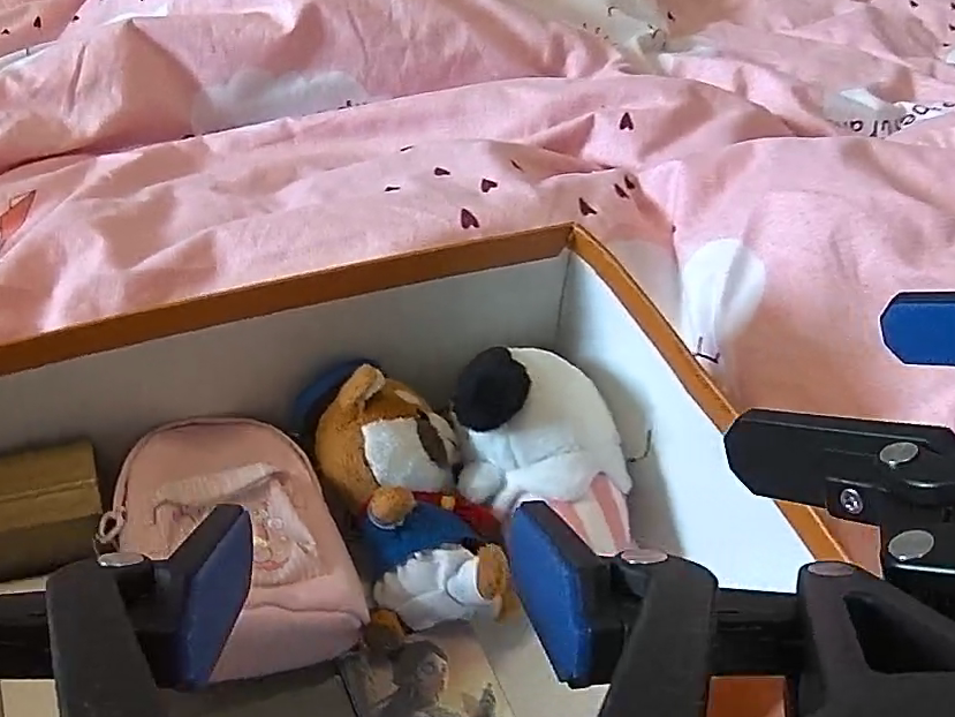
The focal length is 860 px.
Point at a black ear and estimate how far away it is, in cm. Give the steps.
Position in the image: (494, 386)
Edges: (456, 418), (520, 366)
Apparent size = √((520 - 456)² + (418 - 366)²) = 82 px
Actual size ≈ 3.3 cm
Distance from the camera = focal length × actual size / apparent size = 860 × 3.3 / 82 = 34.6 cm
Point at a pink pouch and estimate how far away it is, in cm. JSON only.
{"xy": [309, 611], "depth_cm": 29.9}
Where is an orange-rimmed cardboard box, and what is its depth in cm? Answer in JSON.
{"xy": [104, 382], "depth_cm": 34.8}
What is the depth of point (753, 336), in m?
0.42
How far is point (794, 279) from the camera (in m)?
0.42
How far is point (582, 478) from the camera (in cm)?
33.9
